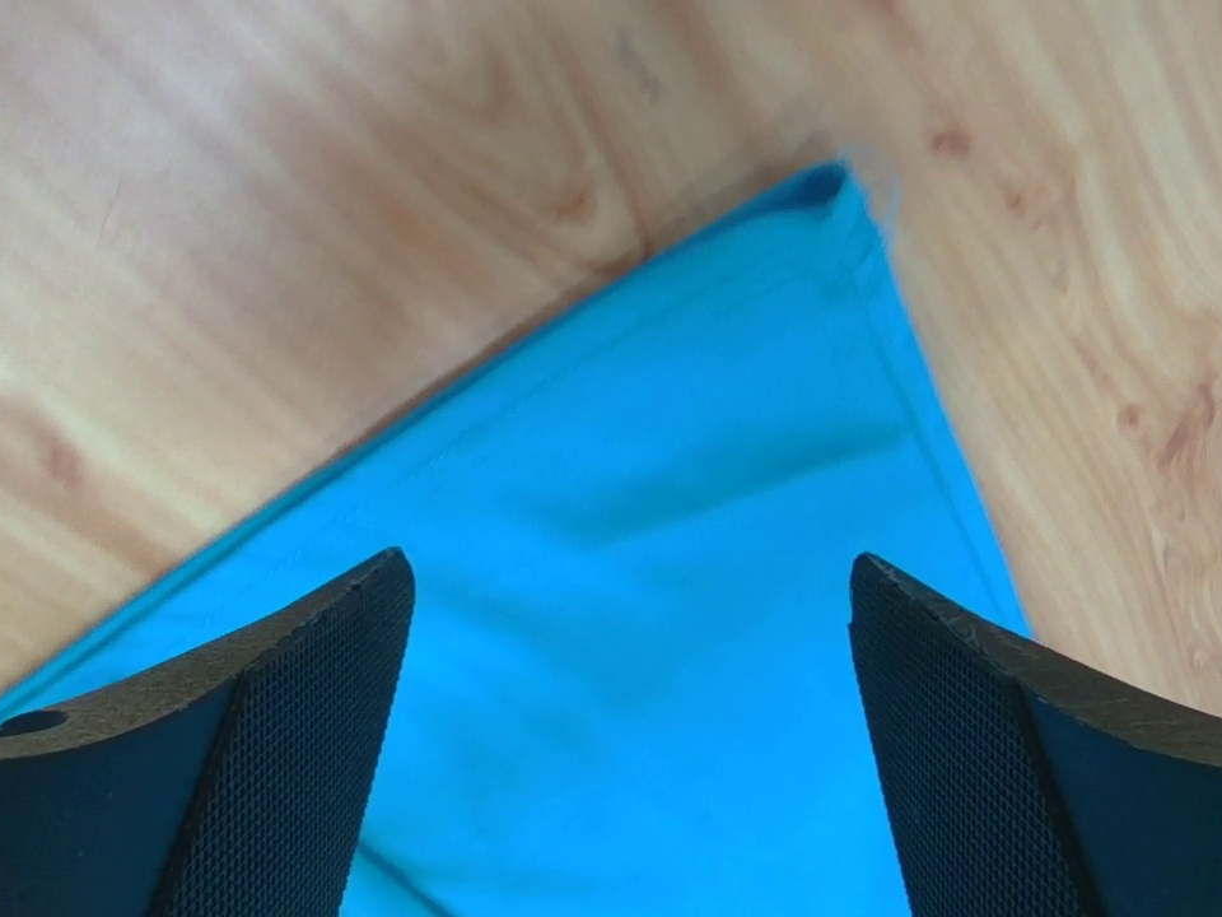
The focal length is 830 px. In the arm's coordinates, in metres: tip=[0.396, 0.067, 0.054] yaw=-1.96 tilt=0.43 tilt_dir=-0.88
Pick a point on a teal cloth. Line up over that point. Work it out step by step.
Teal cloth: at (635, 494)
Going straight down, the gripper lands at: (588, 458)
Offset right in the picture ≈ 0.011 m
Offset up in the picture ≈ -0.011 m
Picture right, in the arm's axes = (cos(yaw), sin(yaw)) = (cos(-1.96), sin(-1.96)) = (-0.379, -0.925)
Picture up, in the arm's axes = (-sin(yaw), cos(yaw)) = (0.925, -0.379)
Move = offset right · picture right + offset up · picture up = 0.011 · (-0.379, -0.925) + (-0.011) · (0.925, -0.379) = (-0.014, -0.006) m
New position = tip + move = (0.396, 0.067) + (-0.014, -0.006) = (0.382, 0.061) m
Length of the move = √((-0.014)² + (-0.006)²) = 0.015 m
Lined up already (within 0.02 m)? 0.015 < 0.02, so yes
